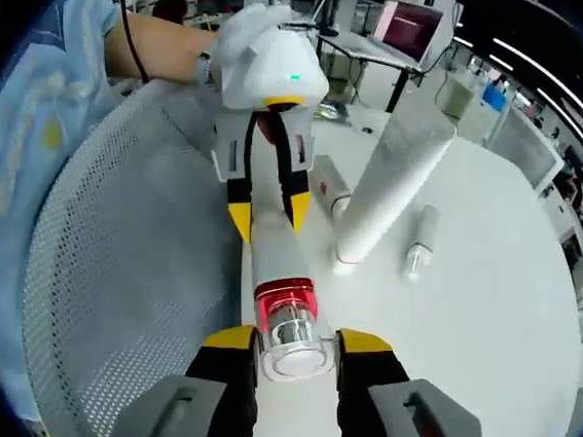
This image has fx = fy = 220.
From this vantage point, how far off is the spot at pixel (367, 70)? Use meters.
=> That's 1.486m.
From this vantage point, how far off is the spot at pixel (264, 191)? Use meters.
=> That's 0.280m.
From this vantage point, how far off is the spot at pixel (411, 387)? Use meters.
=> That's 0.046m.
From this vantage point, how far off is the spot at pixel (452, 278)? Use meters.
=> That's 0.235m.
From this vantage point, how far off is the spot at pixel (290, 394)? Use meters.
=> That's 0.151m.
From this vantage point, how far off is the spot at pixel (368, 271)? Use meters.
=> That's 0.231m.
